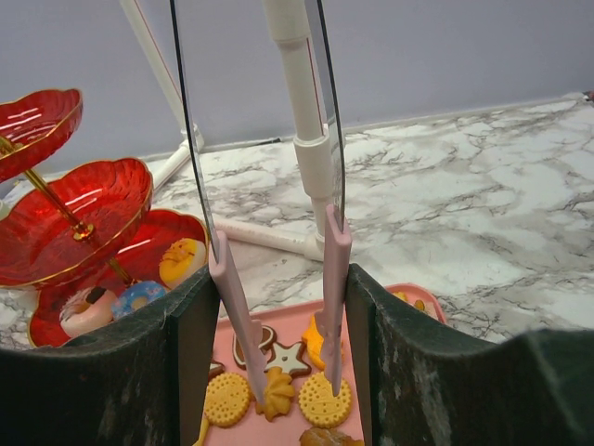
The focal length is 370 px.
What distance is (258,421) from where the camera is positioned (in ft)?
1.087

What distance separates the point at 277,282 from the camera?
1.459ft

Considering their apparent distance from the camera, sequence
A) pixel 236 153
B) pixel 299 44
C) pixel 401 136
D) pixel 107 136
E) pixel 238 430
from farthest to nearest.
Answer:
1. pixel 107 136
2. pixel 236 153
3. pixel 401 136
4. pixel 238 430
5. pixel 299 44

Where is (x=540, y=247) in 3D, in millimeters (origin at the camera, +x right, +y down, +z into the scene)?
(267, 24, 399)

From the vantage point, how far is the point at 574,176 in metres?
0.462

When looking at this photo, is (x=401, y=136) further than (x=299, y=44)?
Yes

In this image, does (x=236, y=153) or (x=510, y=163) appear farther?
(x=236, y=153)

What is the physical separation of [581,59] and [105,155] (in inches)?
35.21

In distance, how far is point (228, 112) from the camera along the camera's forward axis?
68.3 centimetres

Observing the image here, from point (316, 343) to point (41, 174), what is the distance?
31.90 inches

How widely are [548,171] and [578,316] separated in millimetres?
221

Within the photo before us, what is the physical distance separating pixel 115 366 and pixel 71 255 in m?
0.363

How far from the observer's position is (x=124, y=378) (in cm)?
7.0

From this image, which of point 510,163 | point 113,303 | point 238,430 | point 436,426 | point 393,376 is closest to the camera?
point 436,426

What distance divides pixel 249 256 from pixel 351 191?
0.579ft

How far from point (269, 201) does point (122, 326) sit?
47.8cm

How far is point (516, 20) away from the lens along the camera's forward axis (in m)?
0.534

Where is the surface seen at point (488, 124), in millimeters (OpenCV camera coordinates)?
(303, -163, 580)

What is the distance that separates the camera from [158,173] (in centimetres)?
64.3

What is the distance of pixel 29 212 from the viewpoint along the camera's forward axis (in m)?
0.429

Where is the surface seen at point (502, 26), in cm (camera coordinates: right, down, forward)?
(30.6, -30.0, 54.2)

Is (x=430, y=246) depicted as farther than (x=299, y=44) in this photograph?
Yes

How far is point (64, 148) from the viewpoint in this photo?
30.46 inches
